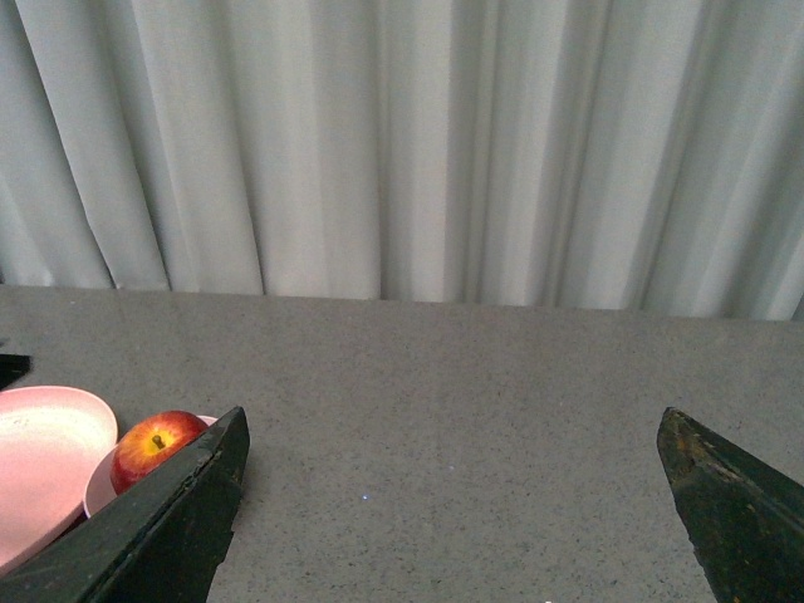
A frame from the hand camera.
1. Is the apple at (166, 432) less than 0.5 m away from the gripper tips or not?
yes
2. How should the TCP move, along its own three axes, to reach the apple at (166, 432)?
0.187 m to the left, 0.199 m down, 0.200 m forward
